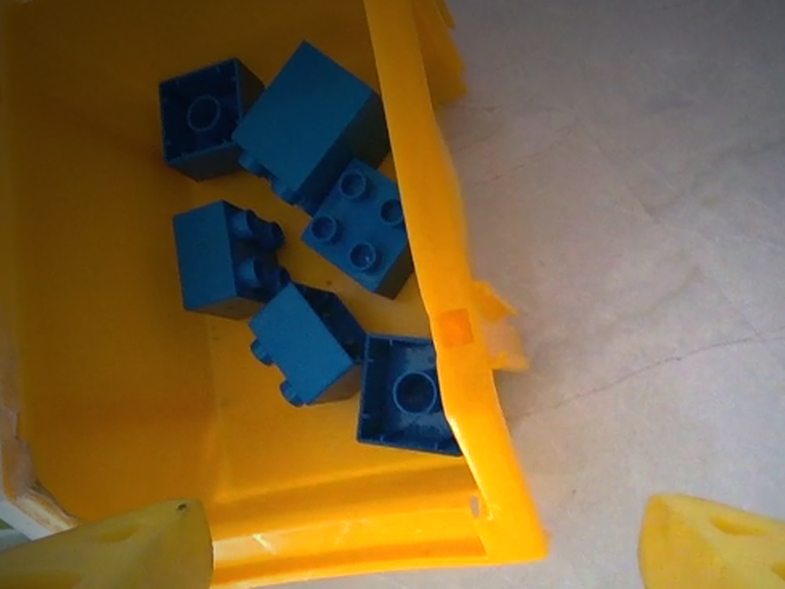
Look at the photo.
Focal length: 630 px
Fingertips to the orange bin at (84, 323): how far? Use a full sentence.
The straight-line distance between the gripper tips and the orange bin at (84, 323) is 0.130 m.
